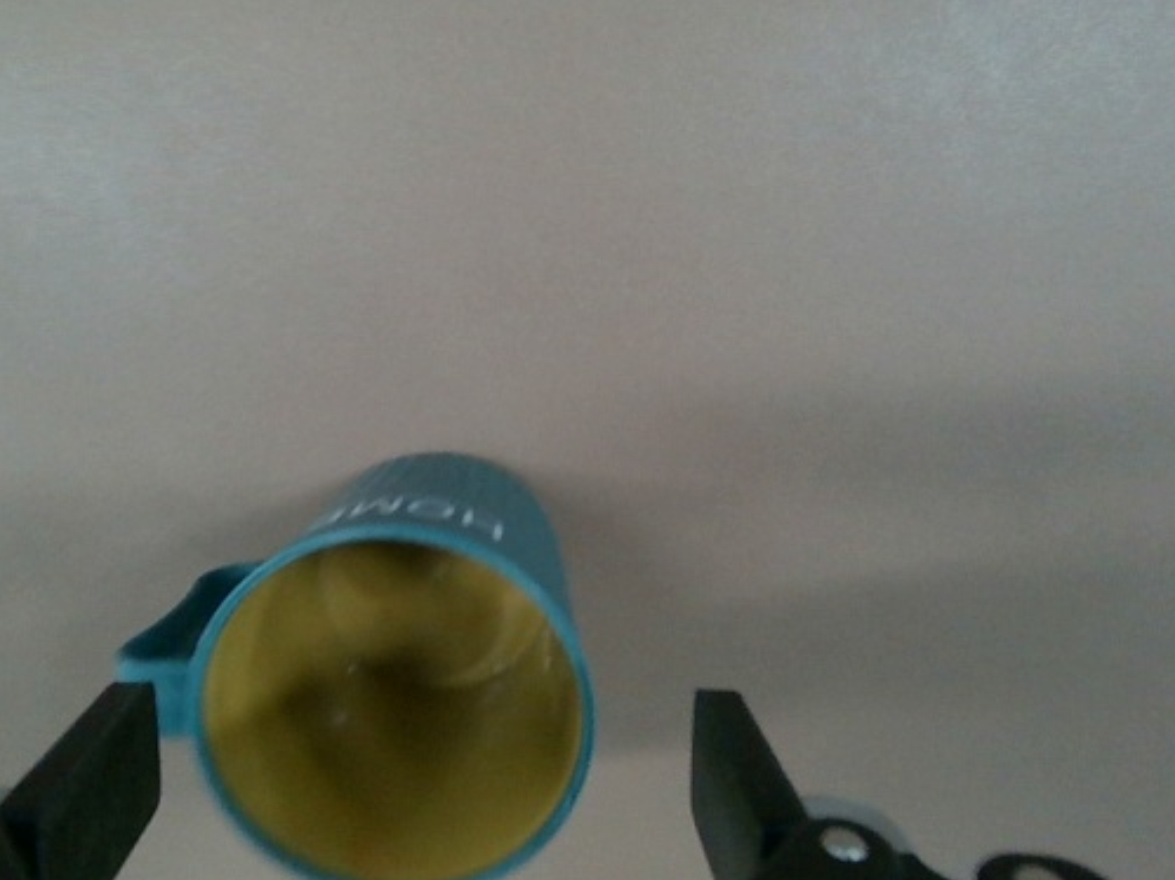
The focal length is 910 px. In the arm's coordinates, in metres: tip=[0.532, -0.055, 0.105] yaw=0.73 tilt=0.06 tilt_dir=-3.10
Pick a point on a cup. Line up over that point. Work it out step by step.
Cup: pixel (375, 685)
Going straight down, the gripper lands at: (470, 546)
Error right in the image ≈ -0.029 m
Error up in the image ≈ -0.041 m
Image right, in the arm's axes = (cos(yaw), sin(yaw)) = (cos(0.73), sin(0.73)) = (0.745, 0.667)
Image up, in the arm's axes = (-sin(yaw), cos(yaw)) = (-0.667, 0.745)
Move = error right * image right + error up * image up = -0.029 * (0.745, 0.667) + (-0.041) * (-0.667, 0.745) = (0.006, -0.050) m
Target = tip + move = (0.532, -0.055) + (0.006, -0.050) = (0.538, -0.105) m
Distance to move = sqrt(0.006^2 + (-0.050)^2) = 0.050 m
Lined up before moving (within 0.02 m)? 0.050 >= 0.02, so no
